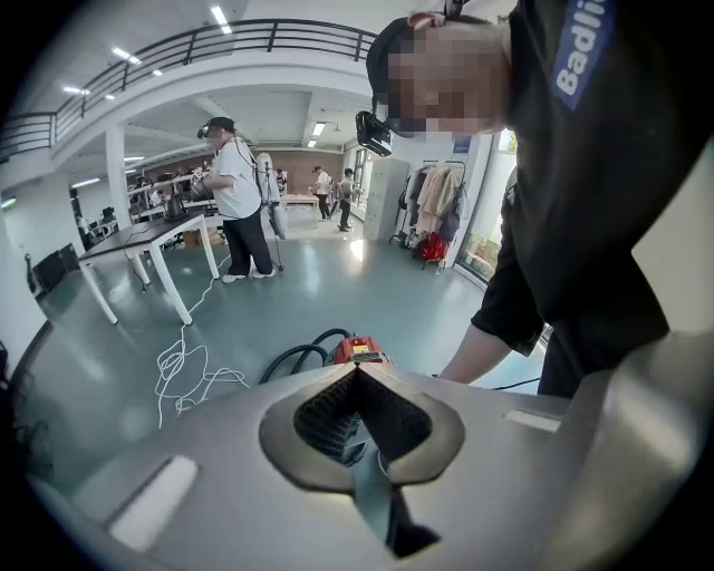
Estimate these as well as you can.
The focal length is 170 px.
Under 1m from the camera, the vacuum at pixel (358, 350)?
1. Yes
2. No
1
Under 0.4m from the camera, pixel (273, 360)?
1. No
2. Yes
1
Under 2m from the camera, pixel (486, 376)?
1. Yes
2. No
1
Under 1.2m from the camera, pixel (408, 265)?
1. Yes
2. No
2
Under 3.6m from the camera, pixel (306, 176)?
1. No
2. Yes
1
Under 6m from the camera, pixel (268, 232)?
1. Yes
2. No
1
